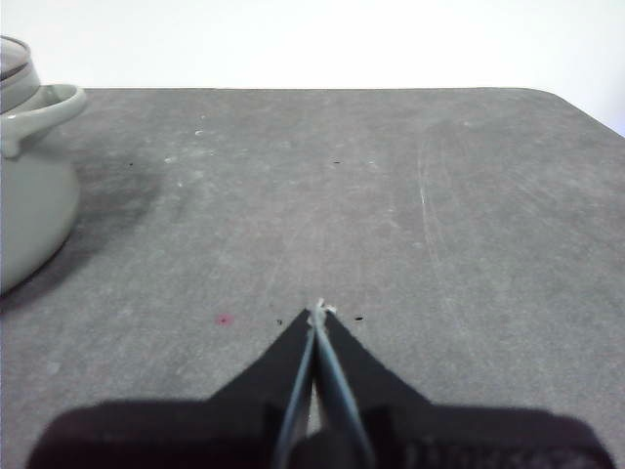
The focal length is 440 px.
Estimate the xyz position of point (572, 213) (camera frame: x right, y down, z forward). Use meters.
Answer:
(0.230, -0.018, 0.403)

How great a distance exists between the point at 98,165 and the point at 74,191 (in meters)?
0.15

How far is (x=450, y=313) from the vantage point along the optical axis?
294 mm

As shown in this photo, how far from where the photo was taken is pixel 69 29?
0.66 meters

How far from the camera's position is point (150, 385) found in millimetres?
244

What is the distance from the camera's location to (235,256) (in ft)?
1.13

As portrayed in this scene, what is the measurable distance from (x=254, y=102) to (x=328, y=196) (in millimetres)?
310

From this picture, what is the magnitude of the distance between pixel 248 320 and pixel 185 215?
0.15 metres

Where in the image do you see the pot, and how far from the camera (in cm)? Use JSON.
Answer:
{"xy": [30, 186], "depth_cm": 28.4}

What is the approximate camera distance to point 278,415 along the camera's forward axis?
69 millimetres

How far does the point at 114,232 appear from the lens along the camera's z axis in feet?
1.21

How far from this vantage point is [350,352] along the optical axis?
0.325 ft

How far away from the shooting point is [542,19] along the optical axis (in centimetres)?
65.7

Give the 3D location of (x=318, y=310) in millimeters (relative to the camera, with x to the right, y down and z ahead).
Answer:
(0, 22, 123)

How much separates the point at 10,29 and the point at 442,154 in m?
0.66

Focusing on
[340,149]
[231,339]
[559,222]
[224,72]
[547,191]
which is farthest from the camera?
[224,72]

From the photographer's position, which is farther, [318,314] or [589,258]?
[589,258]

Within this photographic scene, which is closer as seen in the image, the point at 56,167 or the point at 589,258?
the point at 56,167
